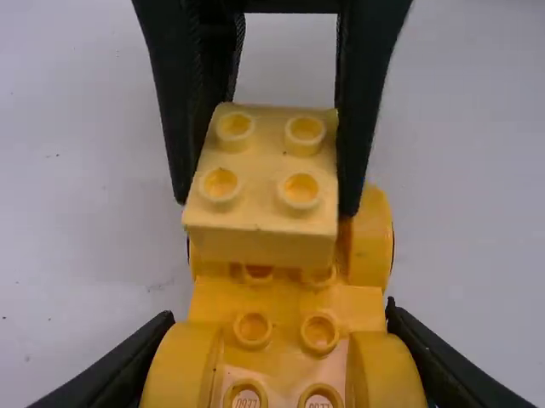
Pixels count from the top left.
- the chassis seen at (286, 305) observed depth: 9 centimeters
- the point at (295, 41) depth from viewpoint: 22 centimeters
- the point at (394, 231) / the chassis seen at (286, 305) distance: 6 centimeters
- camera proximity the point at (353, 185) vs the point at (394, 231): the point at (353, 185)
